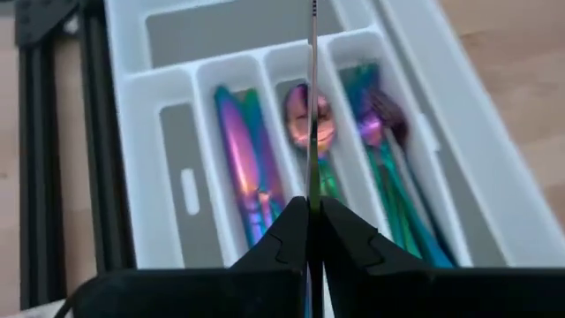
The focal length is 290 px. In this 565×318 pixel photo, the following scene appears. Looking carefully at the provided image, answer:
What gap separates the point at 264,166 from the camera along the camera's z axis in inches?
9.58

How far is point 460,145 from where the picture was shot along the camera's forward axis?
0.946 feet

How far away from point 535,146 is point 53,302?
469mm

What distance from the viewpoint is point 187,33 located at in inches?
11.94

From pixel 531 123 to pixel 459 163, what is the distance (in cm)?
11.4

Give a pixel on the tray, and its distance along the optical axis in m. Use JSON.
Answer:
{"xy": [494, 177], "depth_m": 0.271}

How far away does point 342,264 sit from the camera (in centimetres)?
7.1

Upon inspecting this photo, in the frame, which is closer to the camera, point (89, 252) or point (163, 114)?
point (89, 252)

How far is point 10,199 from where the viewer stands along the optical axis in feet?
0.79

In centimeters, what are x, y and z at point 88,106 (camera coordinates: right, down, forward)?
(-17.6, -5.0, 25.5)

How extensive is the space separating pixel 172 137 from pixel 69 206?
10.4 cm

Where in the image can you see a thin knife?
(312, 105)

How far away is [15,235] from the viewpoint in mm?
232

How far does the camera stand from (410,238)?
0.24 metres

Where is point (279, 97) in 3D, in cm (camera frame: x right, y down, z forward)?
(-0.5, -6.1, 27.3)

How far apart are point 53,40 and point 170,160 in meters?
0.18

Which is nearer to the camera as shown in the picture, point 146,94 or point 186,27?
point 146,94

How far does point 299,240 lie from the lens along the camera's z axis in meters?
0.07
